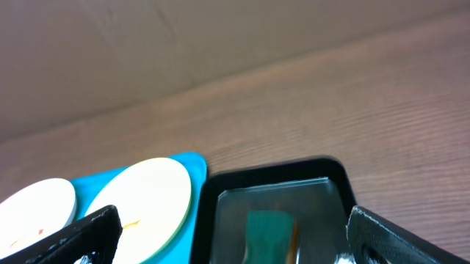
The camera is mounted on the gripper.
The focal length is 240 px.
> Viewed in portrait after a clockwise quarter-turn, does the plate at column 147, row 191 lie toward the top or bottom?
(A) bottom (B) top
B
> Would rotating the camera to the left push the plate at column 147, row 191 further from the centre of view?
(A) no (B) yes
A
